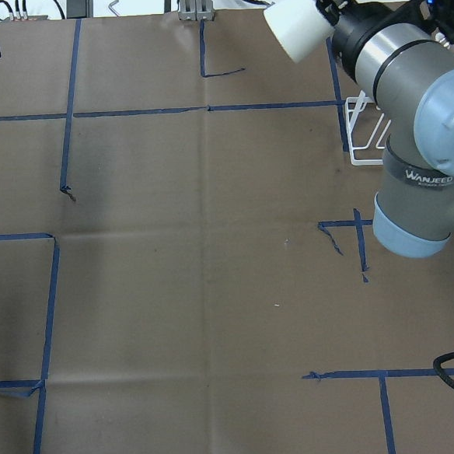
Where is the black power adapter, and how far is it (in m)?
(79, 1), 1.205 m
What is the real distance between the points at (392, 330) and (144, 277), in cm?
38.4
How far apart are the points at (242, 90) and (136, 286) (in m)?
0.415
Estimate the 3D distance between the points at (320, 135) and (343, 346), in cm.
36.8
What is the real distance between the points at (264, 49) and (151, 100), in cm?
24.1
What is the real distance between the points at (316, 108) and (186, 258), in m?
0.367
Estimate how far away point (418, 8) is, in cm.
50.9
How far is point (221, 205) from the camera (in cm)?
90.0
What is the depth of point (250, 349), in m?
0.800
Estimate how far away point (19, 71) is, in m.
1.041
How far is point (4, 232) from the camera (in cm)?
90.4
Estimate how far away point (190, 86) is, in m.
1.002
